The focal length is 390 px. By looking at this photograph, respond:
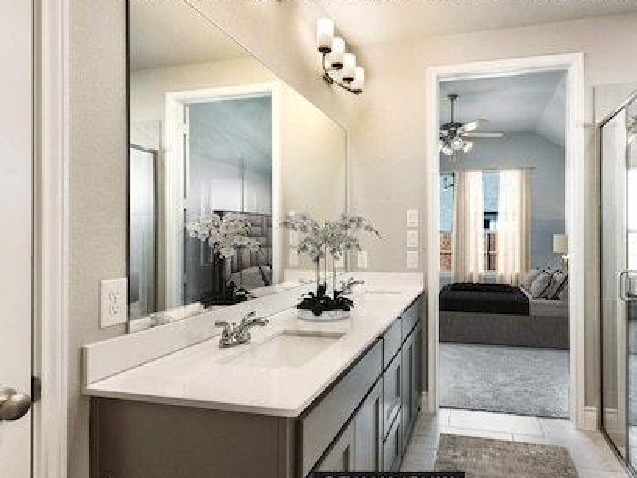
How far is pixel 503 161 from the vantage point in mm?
6223

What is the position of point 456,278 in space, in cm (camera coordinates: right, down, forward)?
(241, 69, 639)

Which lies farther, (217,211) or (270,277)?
(270,277)

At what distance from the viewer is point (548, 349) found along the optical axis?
3776 millimetres

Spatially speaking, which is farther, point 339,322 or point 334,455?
point 339,322

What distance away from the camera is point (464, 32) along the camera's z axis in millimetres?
2615

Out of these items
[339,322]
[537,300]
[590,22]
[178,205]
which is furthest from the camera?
[537,300]

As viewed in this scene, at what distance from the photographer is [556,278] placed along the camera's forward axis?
4234mm

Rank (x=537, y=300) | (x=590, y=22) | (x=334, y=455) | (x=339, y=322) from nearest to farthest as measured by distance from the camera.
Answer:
(x=334, y=455) → (x=339, y=322) → (x=590, y=22) → (x=537, y=300)

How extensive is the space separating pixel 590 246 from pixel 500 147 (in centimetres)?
448

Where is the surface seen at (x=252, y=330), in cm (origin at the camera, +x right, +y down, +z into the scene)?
(-26, 39, 173)

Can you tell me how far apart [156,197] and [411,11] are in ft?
6.70

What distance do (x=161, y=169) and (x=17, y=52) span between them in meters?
0.46

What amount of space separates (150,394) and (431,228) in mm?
2101

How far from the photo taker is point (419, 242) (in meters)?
2.74

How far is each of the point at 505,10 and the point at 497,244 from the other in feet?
15.0

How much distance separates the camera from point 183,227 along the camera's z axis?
147cm

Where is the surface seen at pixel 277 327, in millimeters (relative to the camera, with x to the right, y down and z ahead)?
(-164, 392, 1798)

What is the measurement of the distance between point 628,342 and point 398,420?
1.33 meters

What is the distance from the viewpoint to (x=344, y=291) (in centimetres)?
198

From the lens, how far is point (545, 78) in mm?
3882

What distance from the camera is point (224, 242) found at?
1642 mm

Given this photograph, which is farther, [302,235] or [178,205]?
[302,235]
